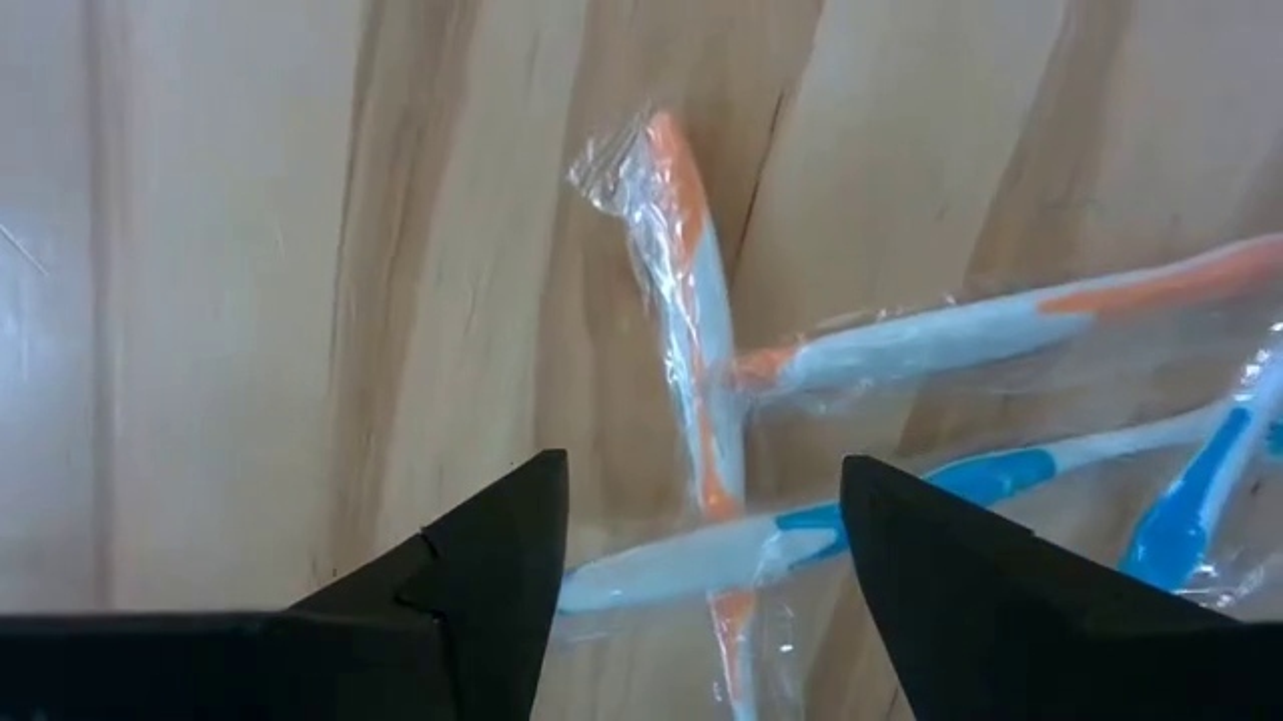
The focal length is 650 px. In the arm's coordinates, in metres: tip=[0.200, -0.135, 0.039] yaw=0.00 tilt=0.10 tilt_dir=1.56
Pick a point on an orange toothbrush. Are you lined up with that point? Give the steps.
Orange toothbrush: at (682, 301)
Going straight down, the gripper lands at: (694, 415)
Error right in the image ≈ -0.002 m
Error up in the image ≈ 0.025 m
Image right, in the arm's axes = (cos(yaw), sin(yaw)) = (cos(0.00), sin(0.00)) = (1.000, 0.000)
Image up, in the arm's axes = (-sin(yaw), cos(yaw)) = (0.000, 1.000)
Move = error right × image right + error up × image up = -0.002 × (1.000, 0.000) + 0.025 × (0.000, 1.000) = (-0.002, 0.025) m
New position = tip + move = (0.200, -0.135) + (-0.002, 0.025) = (0.198, -0.110) m
Length of the move = √((-0.002)² + 0.025²) = 0.025 m
Lined up (within 0.02 m)? 0.025 ≥ 0.02, so no
